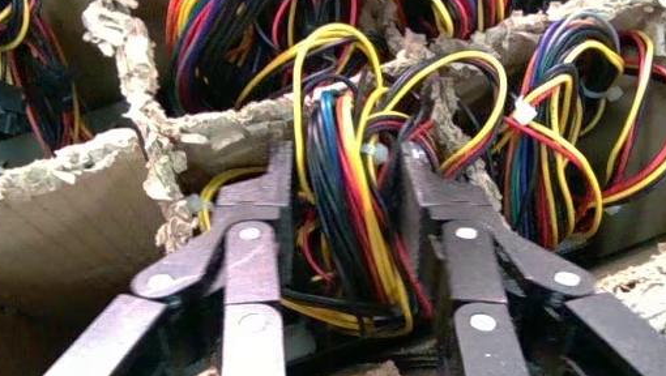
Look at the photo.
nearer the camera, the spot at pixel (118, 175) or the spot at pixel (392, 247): The spot at pixel (392, 247)
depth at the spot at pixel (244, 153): 17 cm
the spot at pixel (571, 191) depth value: 18 cm
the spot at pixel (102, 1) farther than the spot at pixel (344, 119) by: 4 cm
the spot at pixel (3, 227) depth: 17 cm
